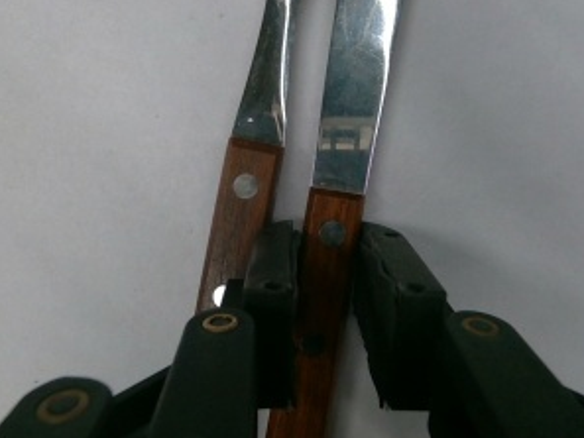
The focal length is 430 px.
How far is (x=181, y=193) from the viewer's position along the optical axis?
0.107 meters

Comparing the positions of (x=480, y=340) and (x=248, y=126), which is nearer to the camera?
(x=480, y=340)

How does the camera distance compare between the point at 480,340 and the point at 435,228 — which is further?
the point at 435,228

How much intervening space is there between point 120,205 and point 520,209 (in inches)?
3.90

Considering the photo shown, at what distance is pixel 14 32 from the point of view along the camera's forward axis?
10.4cm

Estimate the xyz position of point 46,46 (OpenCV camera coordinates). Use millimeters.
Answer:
(-61, -43, 104)

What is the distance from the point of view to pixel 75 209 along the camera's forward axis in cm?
10.9

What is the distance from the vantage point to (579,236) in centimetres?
10.4

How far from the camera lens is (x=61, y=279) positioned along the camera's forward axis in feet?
0.365

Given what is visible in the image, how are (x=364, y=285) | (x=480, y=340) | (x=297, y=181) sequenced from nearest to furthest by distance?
(x=480, y=340) → (x=364, y=285) → (x=297, y=181)

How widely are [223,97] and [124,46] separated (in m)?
0.027

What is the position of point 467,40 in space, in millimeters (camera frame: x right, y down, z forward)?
(41, -42, 100)

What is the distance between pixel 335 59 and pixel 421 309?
6.2cm

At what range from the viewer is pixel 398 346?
0.069 meters

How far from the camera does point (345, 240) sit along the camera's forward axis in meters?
0.088

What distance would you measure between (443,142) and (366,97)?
2.1 cm

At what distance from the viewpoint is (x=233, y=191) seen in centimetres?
10.0
